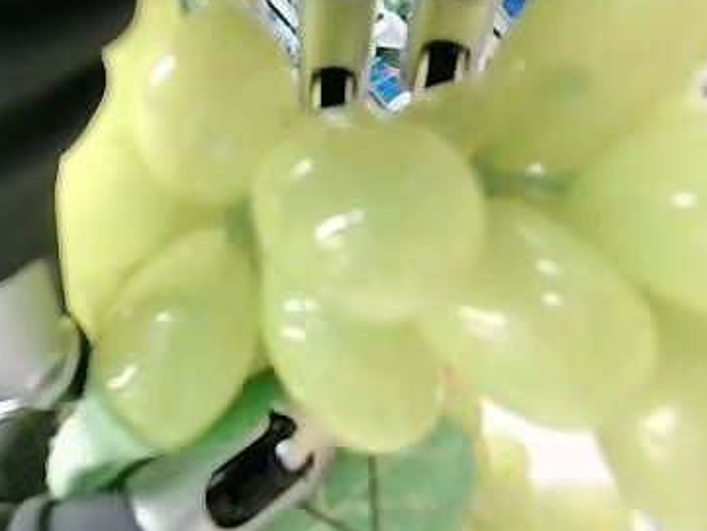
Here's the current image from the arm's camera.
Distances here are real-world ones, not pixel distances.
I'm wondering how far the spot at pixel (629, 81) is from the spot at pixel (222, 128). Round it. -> 6 centimetres
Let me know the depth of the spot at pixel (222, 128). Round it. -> 11 centimetres
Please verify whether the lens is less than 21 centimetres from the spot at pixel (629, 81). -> yes
